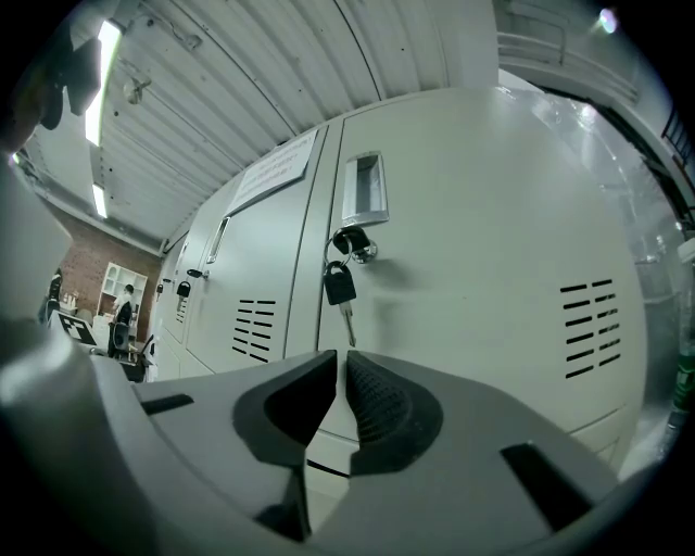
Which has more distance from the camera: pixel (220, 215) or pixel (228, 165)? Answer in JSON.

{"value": "pixel (228, 165)"}

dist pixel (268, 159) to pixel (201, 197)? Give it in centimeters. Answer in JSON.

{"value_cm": 243.1}

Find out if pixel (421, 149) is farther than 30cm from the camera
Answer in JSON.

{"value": false}

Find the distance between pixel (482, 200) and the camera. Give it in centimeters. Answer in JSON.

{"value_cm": 10.0}

